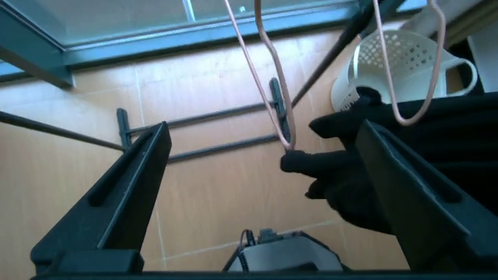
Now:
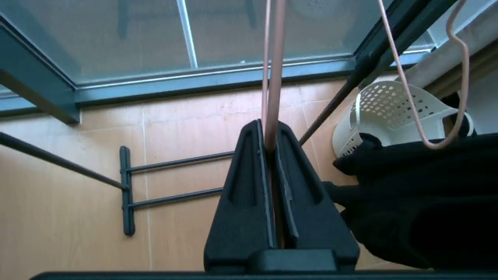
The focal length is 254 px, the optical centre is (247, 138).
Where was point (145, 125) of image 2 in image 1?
[139, 86]
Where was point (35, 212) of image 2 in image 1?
[44, 175]
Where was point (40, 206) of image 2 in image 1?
[48, 169]
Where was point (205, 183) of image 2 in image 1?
[203, 143]
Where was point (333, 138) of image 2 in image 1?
[332, 92]
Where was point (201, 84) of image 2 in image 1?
[194, 39]
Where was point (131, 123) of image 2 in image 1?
[126, 84]
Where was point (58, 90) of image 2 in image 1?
[45, 53]
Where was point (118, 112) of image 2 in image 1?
[111, 73]
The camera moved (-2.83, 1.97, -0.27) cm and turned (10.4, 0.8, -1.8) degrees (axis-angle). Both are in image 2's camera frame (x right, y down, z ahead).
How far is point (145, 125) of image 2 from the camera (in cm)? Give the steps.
Match in image 1: (139, 86)
Lens distortion: small
Corrected for the turn = (139, 86) rotated by (-10.4, -0.8, 1.8) degrees = (138, 129)
Disparity in x = 138 - 145 = -7 px, too small to triangulate
Estimated depth ≈ 123.5 cm
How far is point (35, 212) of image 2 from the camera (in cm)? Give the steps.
Match in image 1: (44, 175)
Lens distortion: small
Corrected for the turn = (44, 175) rotated by (-10.4, -0.8, 1.8) degrees = (27, 218)
Disparity in x = 27 - 35 = -8 px, too small to triangulate
Estimated depth ≈ 106.1 cm
